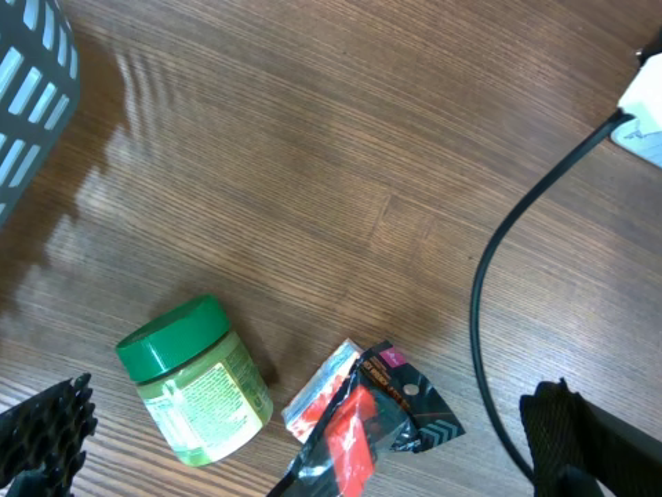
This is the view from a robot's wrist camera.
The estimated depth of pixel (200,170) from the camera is 30 centimetres.
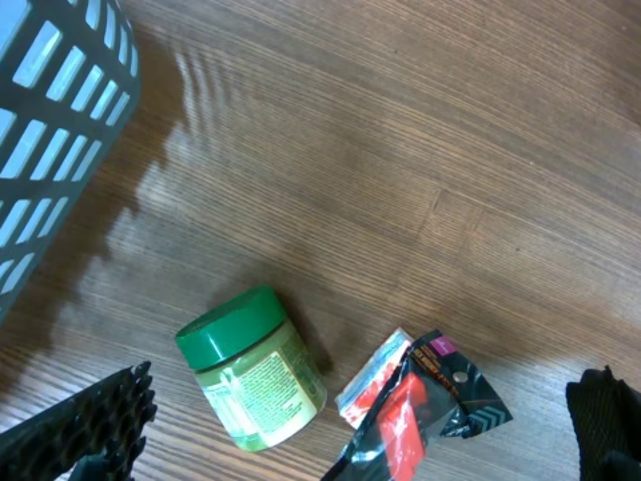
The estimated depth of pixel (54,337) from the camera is 31 centimetres.
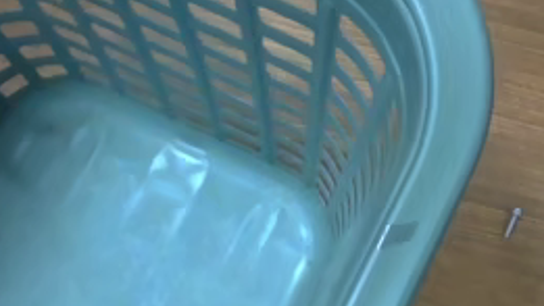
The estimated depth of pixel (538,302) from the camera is 43 centimetres.
